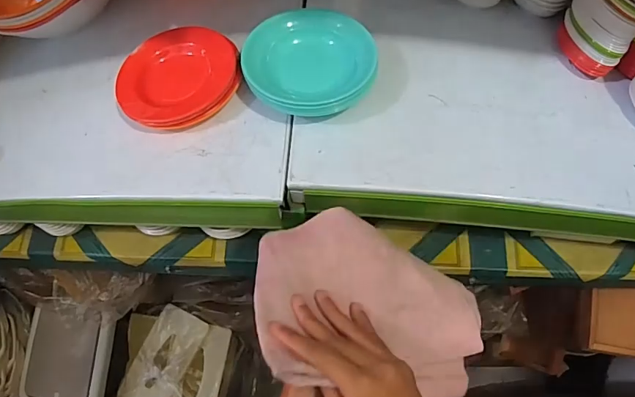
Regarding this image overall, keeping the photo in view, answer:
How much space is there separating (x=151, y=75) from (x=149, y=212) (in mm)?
160

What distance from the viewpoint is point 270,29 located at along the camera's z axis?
47.2cm

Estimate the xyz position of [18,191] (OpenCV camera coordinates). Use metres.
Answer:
(-0.360, -0.021, 0.460)

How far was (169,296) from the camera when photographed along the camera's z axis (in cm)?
81.4

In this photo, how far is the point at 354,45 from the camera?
46.9cm

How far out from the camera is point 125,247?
22.40 inches

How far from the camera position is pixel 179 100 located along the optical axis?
1.579 ft

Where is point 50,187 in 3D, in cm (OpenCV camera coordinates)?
(-30.9, -2.3, 46.1)

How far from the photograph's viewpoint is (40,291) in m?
0.764

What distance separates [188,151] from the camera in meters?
0.478

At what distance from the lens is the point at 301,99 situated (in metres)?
0.487

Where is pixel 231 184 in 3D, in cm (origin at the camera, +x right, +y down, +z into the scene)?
(-8.8, -1.5, 46.0)

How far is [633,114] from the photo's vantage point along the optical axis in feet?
1.621

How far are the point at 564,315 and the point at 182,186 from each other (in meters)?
0.760
